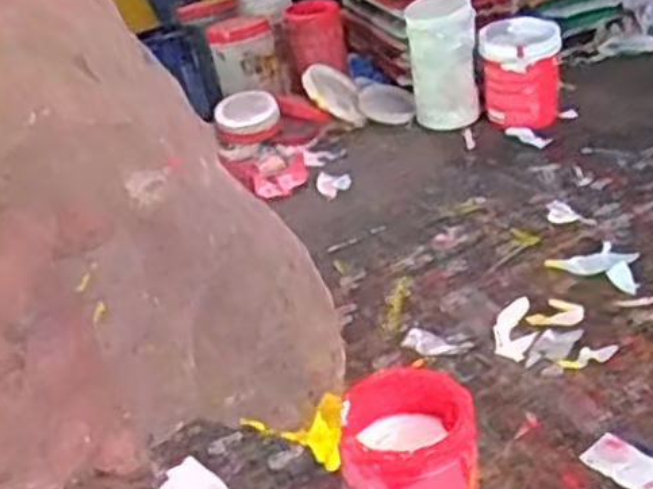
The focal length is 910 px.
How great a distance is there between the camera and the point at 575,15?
147.4 cm

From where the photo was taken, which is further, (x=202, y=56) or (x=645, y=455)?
(x=202, y=56)

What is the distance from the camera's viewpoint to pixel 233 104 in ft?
4.22

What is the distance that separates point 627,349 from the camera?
0.87 meters

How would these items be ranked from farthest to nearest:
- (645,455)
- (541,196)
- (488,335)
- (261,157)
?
(261,157) > (541,196) > (488,335) > (645,455)

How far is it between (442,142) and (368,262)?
0.995ft

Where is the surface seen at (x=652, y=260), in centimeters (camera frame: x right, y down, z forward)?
(35.9, 1.7, 98.2)

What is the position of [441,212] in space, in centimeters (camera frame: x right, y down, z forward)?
(14.4, -4.0, 112.9)

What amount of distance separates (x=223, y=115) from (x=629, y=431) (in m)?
0.74

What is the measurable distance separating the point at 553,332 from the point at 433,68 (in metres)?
0.50

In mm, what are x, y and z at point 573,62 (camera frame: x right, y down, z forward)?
(395, -291, 1438)

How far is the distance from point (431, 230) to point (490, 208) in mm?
81

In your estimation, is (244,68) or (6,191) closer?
(6,191)

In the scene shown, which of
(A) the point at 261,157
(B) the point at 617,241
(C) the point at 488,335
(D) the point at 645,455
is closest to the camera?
(D) the point at 645,455

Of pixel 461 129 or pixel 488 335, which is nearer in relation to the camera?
pixel 488 335

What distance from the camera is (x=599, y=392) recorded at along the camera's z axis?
82.1cm

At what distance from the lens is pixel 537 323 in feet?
3.00

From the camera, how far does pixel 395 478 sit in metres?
0.58

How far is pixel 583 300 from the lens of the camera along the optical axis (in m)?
0.93

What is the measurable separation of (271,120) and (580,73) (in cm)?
50.5

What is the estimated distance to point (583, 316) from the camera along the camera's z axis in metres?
0.91

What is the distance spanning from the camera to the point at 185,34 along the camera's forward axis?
1404 mm

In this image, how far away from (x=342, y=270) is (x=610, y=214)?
1.085 ft
